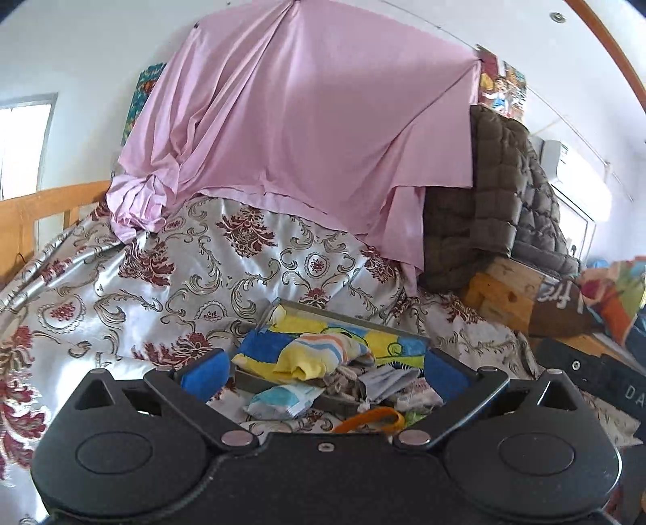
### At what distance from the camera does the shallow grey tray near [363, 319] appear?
70.4 cm

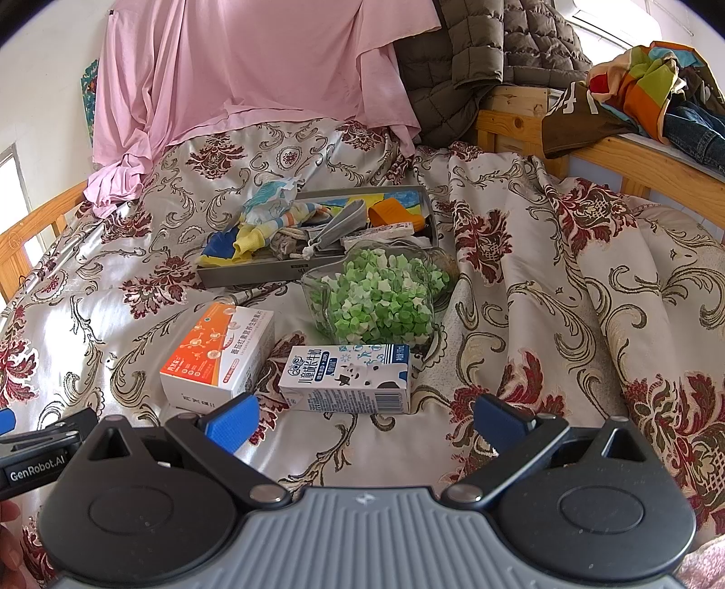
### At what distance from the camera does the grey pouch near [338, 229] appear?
42.4 cm

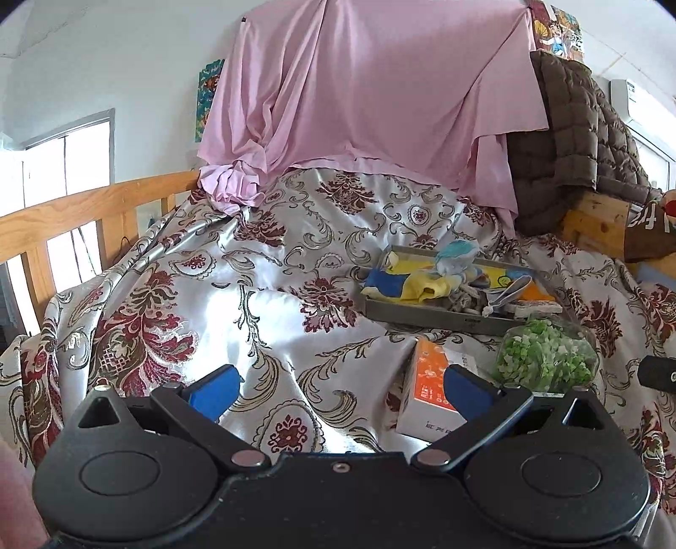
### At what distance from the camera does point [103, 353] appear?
23.5 cm

